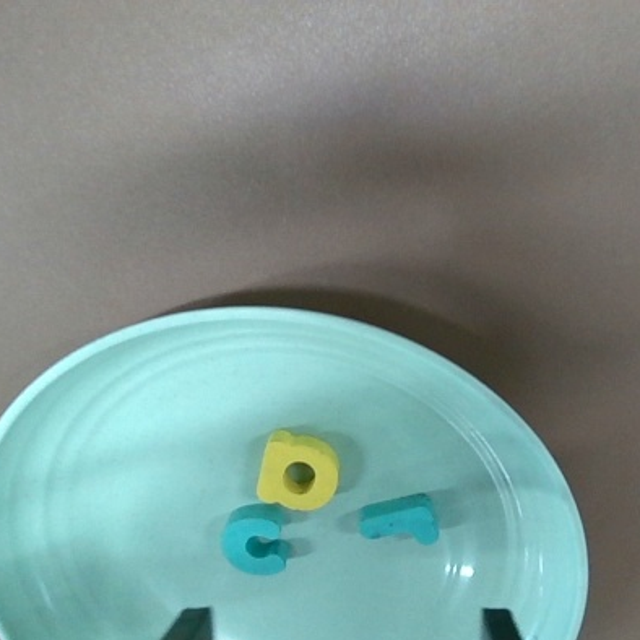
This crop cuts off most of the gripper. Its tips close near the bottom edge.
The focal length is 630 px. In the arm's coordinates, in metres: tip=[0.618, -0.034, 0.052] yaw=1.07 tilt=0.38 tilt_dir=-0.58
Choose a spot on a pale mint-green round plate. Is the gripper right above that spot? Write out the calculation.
Pale mint-green round plate: at (112, 475)
Going straight down, the gripper lands at: (359, 523)
Gap right in the picture ≈ -0.080 m
Gap up in the picture ≈ 0.017 m
Picture right, in the arm's axes = (cos(yaw), sin(yaw)) = (cos(1.07), sin(1.07)) = (0.480, 0.877)
Picture up, in the arm's axes = (-sin(yaw), cos(yaw)) = (-0.877, 0.480)
Move = gap right × picture right + gap up × picture up = -0.080 × (0.480, 0.877) + 0.017 × (-0.877, 0.480) = (-0.053, -0.062) m
New position = tip + move = (0.618, -0.034) + (-0.053, -0.062) = (0.565, -0.096) m
Distance to move = √((-0.053)² + (-0.062)²) = 0.082 m
Lined up (within 0.02 m)? 0.082 ≥ 0.02, so no
